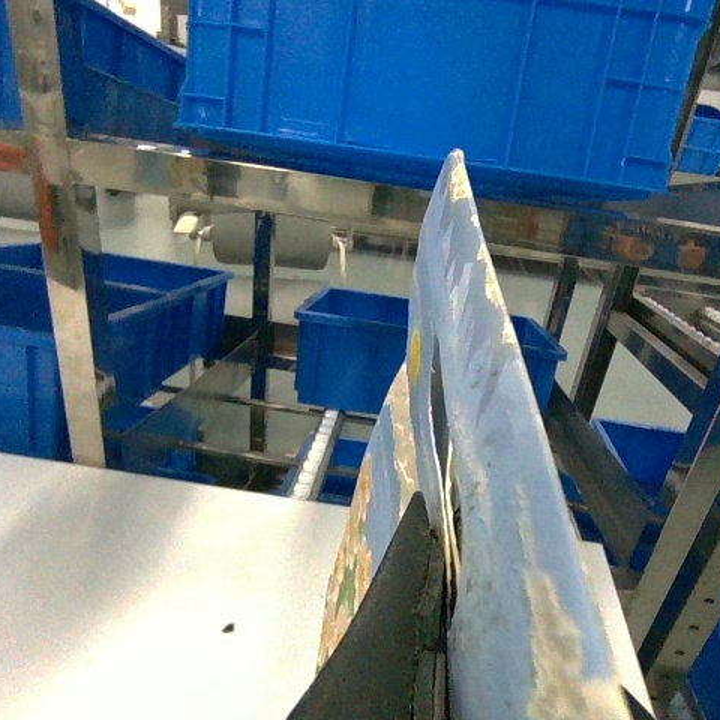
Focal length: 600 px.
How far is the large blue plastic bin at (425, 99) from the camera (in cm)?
48.3
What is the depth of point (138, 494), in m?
0.634
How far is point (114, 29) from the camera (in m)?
0.803
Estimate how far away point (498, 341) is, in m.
0.081
